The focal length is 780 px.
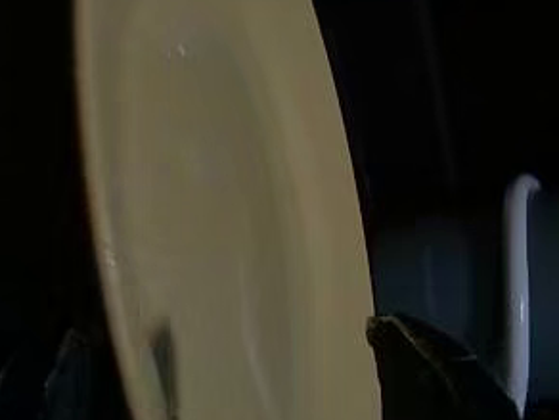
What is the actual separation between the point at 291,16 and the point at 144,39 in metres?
0.088

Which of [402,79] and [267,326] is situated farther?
[402,79]

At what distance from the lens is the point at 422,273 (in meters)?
0.417

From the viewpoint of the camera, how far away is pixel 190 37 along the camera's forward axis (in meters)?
0.188

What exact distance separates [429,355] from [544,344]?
32.3cm

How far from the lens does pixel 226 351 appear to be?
0.616 ft

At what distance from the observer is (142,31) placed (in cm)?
16.3

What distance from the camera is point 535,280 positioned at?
39.6cm

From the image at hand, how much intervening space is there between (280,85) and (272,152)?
2.1cm

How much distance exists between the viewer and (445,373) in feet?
0.296

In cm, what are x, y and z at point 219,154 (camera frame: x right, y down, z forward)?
(-1.6, -1.4, 20.2)

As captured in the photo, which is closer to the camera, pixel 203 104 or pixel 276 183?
pixel 203 104

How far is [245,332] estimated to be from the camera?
7.94 inches

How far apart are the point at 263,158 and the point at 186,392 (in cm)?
8.9

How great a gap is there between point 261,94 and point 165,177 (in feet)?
0.243

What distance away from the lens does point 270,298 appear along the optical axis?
0.735 feet

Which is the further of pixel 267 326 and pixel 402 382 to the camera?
pixel 267 326

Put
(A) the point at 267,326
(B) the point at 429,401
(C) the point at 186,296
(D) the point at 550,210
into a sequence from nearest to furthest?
(B) the point at 429,401 < (C) the point at 186,296 < (A) the point at 267,326 < (D) the point at 550,210

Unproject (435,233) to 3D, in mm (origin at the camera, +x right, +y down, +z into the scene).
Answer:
(82, 12, 432)

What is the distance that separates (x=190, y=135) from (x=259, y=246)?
5.1 cm

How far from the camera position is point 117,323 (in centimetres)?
9.0

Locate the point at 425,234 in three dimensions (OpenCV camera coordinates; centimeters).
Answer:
(7.7, 1.3, 43.3)

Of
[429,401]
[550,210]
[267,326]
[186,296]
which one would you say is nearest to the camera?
[429,401]
